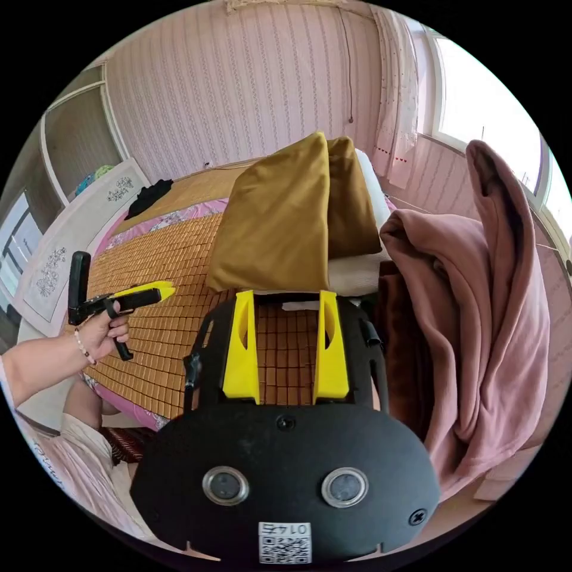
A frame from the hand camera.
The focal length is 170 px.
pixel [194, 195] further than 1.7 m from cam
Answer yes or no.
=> No.
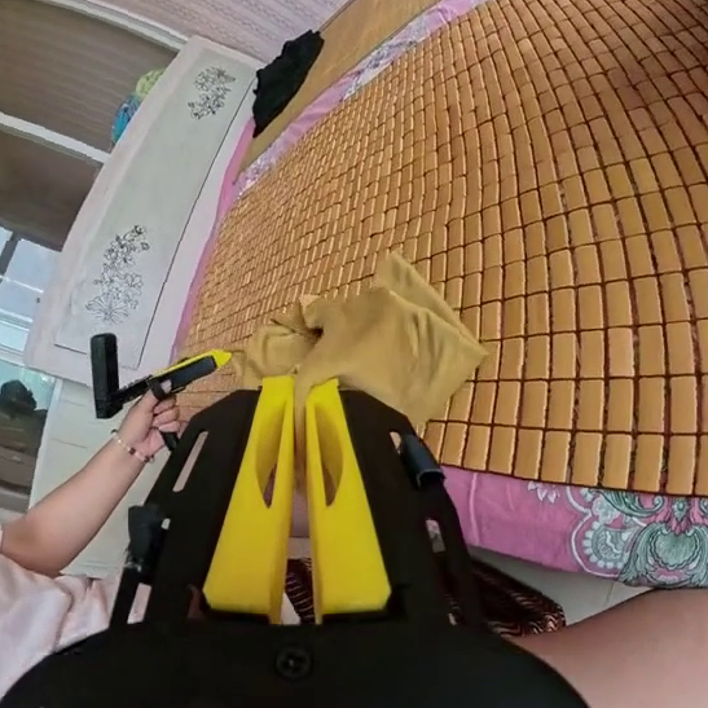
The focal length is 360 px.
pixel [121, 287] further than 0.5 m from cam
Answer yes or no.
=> Yes.
